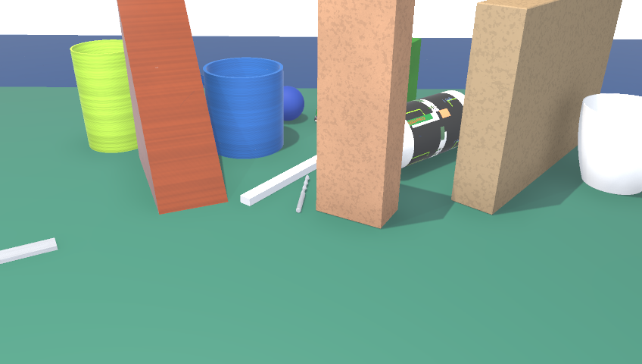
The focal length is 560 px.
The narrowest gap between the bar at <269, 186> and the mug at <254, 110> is 4.8 centimetres.
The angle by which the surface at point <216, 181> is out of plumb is 38 degrees.
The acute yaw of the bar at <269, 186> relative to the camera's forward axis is 36 degrees.
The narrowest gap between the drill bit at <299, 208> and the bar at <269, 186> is 0.6 centimetres.
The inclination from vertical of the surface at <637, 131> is 2 degrees.
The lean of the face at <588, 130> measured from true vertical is 5 degrees.
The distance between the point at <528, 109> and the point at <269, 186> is 23.8 centimetres.
